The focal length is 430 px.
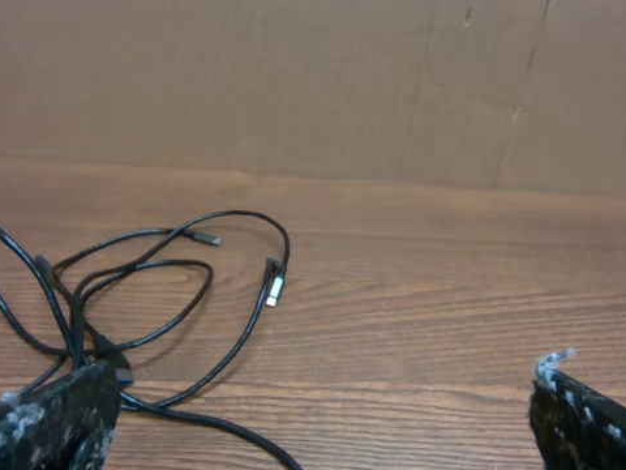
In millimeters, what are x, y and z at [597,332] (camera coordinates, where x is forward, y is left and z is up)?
(363, -254, -86)

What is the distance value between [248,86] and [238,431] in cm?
43.6

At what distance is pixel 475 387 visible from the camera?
0.998 feet

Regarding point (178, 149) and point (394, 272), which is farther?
point (178, 149)

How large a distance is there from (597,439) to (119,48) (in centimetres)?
61.2

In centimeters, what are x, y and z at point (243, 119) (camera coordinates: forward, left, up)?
(58.1, 9.4, 15.7)

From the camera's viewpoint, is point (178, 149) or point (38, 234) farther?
point (178, 149)

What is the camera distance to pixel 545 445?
0.285ft

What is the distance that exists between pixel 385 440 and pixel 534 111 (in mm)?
513

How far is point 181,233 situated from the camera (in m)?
0.455

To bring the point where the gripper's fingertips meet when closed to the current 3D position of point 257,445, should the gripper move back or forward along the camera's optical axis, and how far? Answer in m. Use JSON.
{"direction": "forward", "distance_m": 0.161}

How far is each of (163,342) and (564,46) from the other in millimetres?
593

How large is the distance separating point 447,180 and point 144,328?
1.546 ft

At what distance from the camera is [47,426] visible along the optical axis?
0.073m

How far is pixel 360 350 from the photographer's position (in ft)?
1.077

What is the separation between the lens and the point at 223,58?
1.781 ft

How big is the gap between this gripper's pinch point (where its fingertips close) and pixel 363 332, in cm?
25.7

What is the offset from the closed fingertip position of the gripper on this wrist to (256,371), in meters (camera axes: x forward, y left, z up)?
(0.210, 0.044, -0.064)

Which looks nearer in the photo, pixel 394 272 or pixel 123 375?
pixel 123 375

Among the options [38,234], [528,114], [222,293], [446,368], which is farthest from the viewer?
[528,114]

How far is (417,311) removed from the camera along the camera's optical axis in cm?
37.3

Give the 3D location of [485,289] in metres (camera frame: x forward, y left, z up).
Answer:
(0.408, -0.170, -0.053)

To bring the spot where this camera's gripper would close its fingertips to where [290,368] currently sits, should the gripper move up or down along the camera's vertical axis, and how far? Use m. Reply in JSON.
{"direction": "down", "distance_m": 0.063}

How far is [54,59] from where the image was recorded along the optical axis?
1.779 feet

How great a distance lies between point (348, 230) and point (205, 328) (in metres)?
0.210

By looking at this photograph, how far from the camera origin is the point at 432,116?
58.2 cm

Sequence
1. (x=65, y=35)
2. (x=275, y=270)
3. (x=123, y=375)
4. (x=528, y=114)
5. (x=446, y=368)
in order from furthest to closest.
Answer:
(x=528, y=114)
(x=65, y=35)
(x=275, y=270)
(x=446, y=368)
(x=123, y=375)
